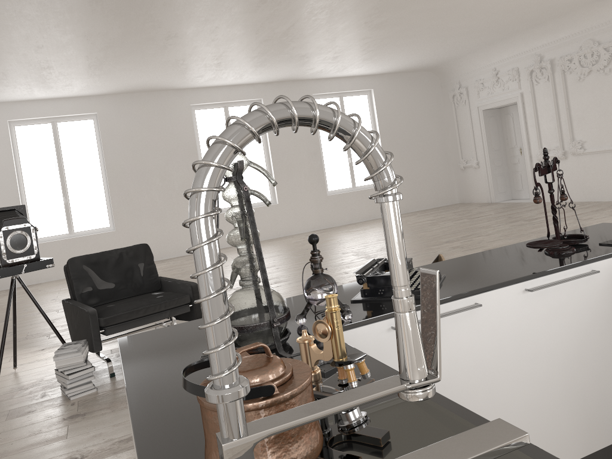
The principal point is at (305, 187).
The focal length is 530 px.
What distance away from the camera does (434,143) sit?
48.7ft

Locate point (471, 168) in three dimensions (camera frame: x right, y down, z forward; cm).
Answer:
(450, -50, 1435)

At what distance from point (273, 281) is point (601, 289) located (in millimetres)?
5536

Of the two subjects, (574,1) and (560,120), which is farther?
(560,120)

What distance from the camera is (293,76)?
12.7 m

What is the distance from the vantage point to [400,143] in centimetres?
1443

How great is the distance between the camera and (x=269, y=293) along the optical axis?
1.59 metres

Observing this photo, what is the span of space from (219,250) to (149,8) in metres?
7.06

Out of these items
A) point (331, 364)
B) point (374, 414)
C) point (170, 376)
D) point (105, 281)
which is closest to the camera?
point (331, 364)

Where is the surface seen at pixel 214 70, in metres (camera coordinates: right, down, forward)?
(-1.88, -2.40, 10.87)

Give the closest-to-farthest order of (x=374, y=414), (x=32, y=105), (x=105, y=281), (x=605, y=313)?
(x=374, y=414), (x=605, y=313), (x=105, y=281), (x=32, y=105)

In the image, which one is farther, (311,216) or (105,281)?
(311,216)

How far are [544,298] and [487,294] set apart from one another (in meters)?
0.28

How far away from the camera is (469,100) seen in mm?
14037

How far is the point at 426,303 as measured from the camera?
1.49 ft

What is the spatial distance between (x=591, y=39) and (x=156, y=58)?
8.42m

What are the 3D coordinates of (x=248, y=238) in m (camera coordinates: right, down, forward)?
(-0.18, 0.16, 1.62)

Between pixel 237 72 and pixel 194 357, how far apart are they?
10.2 meters

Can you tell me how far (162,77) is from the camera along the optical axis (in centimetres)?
1076

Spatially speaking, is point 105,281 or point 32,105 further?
point 32,105

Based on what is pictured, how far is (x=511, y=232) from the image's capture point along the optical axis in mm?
8587

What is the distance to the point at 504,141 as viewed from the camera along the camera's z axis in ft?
45.5

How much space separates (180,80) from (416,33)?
5.01 meters
